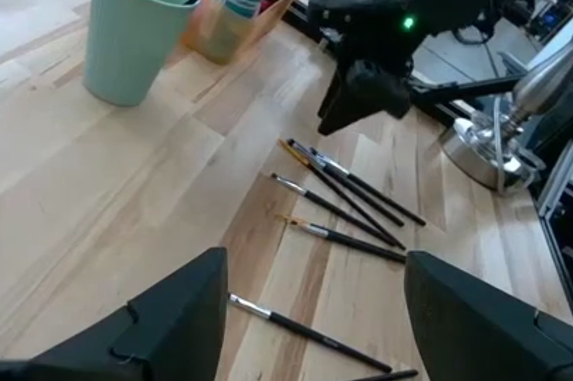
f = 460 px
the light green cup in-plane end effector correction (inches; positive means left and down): [4.4, -2.8]
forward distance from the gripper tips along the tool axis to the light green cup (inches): 10.1
